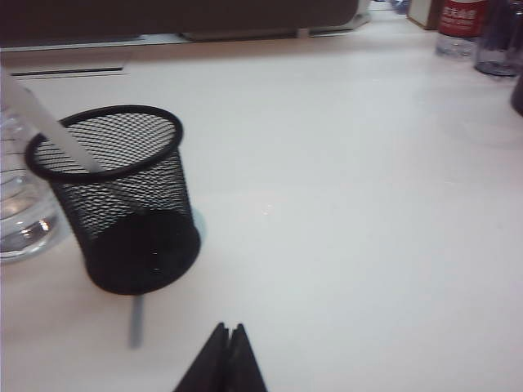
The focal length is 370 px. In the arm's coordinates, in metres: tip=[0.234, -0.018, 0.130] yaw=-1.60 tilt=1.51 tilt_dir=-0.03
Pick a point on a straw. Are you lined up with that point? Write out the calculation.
Straw: at (50, 126)
Where the gripper would land, going straight down: below the image
Gap right in the image: about -0.077 m
Gap up in the image: about 0.077 m
Image right, in the arm's axes = (cos(yaw), sin(yaw)) = (cos(-1.60), sin(-1.60)) = (-0.029, -1.000)
Image up, in the arm's axes = (-sin(yaw), cos(yaw)) = (1.000, -0.029)
Move = gap right * image right + gap up * image up = -0.077 * (-0.029, -1.000) + 0.077 * (1.000, -0.029) = (0.079, 0.075) m
Target = tip + move = (0.234, -0.018) + (0.079, 0.075) = (0.313, 0.057) m
Distance to move = sqrt(0.079^2 + 0.075^2) = 0.109 m
Lined up (within 0.02 m)? 0.109 >= 0.02, so no
